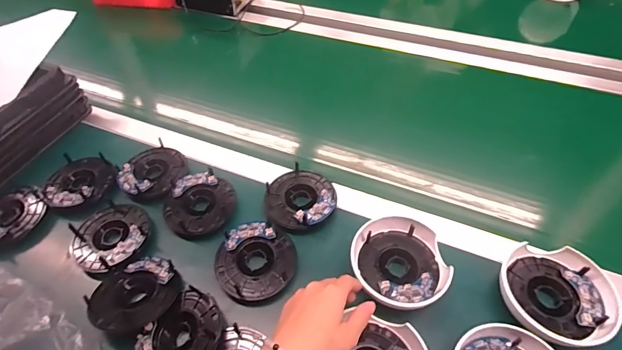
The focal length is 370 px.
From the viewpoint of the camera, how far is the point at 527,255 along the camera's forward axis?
47.6 centimetres

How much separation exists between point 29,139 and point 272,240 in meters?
0.447

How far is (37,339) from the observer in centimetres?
40.0

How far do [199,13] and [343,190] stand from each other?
64.9 centimetres

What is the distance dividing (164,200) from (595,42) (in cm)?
157.8

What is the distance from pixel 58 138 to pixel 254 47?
57.4 cm

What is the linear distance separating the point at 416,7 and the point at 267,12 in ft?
2.817

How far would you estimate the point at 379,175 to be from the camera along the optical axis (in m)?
0.596

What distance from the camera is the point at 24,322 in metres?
0.404

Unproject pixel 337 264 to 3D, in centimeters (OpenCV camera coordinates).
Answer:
(3.5, 12.2, 51.5)

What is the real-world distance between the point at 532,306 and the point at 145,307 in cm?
44.7

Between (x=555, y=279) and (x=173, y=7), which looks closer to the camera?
(x=555, y=279)

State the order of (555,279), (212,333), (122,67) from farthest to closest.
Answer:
(122,67)
(555,279)
(212,333)

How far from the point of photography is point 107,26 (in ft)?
3.749

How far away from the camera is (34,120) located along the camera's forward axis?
0.593m

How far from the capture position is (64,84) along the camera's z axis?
25.06 inches

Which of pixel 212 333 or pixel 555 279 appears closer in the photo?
pixel 212 333

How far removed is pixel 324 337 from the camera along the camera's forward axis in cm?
33.5

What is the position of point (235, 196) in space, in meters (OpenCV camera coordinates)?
(-0.115, 0.031, 0.559)

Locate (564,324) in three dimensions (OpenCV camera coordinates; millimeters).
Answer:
(280, 165, 429)

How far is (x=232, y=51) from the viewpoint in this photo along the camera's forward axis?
101.5 cm

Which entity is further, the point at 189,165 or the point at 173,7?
the point at 173,7

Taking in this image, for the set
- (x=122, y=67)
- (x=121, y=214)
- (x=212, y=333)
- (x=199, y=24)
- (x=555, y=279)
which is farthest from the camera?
(x=122, y=67)
